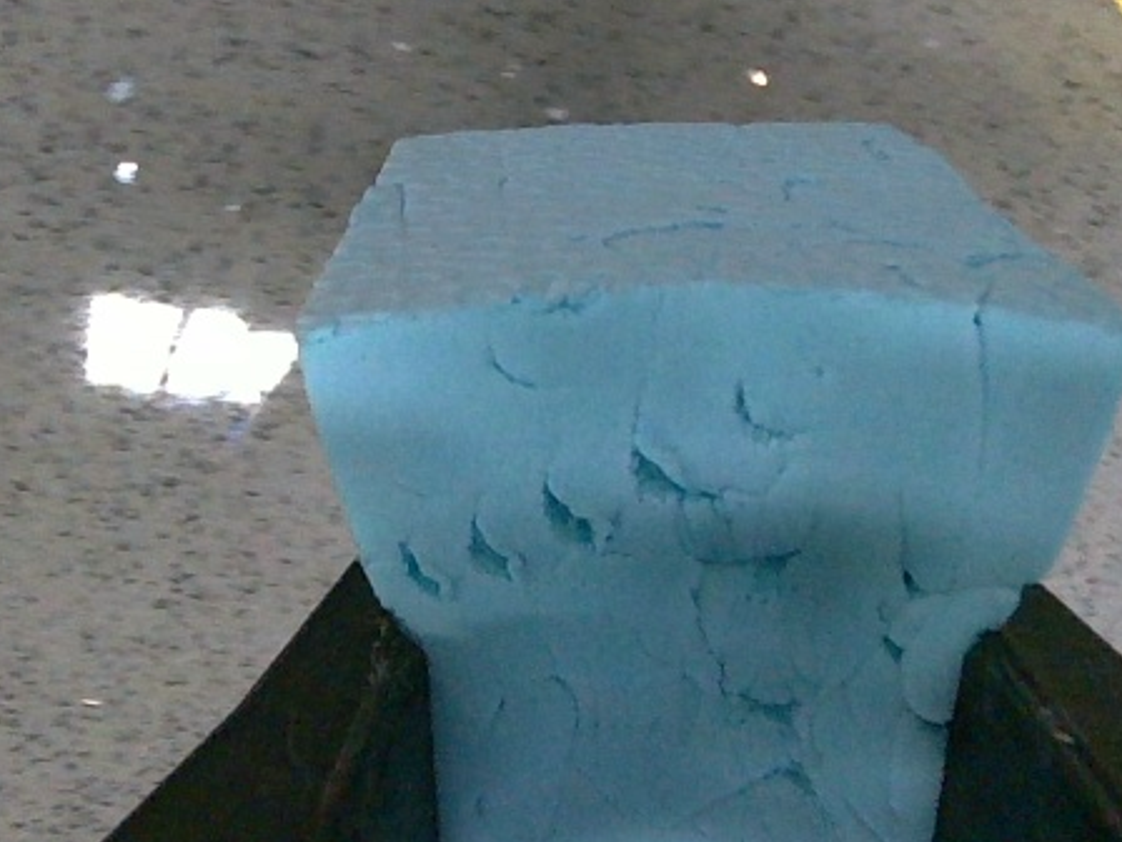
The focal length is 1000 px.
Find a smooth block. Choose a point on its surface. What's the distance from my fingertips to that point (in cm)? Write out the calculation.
Where the fingertips would meet: pixel (670, 499), depth ≈ 10.2 cm
Smooth block: pixel (712, 422), depth ≈ 6.9 cm
Forward = object depth - fingertip depth = 6.9 - 10.2 = -3.3 cm
Right of the fingertips ≈ 0.0 cm
Down from the fingertips ≈ -1.1 cm
Distance = sqrt(forward^2 + right^2 + down^2) = sqrt((-3.3)^2 + 0.0^2 + (-1.1)^2) = 3.5 cm
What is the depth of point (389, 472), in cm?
7.0
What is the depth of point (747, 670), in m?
0.075
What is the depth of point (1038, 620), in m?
0.076
